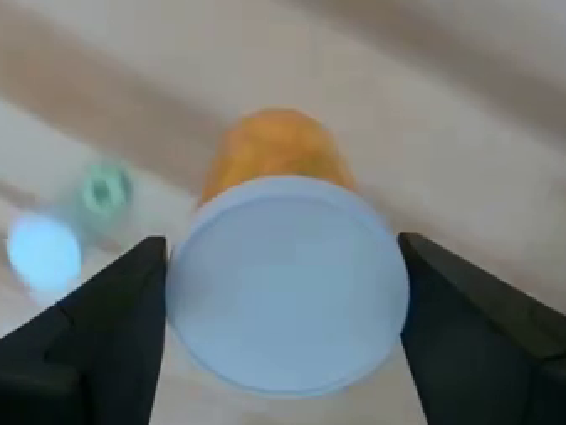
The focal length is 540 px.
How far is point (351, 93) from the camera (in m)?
0.21
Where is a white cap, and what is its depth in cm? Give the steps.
Position in the image: (288, 279)
Edge pixels: (167, 286), (407, 286)
Size in pixels = 407 - 167 = 240 px
Real size ≈ 4.1 cm
Distance = focal length * real size / size in pixels = 540 * 4.1 / 240 = 9.2 cm
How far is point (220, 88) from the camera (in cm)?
21.5
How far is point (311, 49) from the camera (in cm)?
20.5
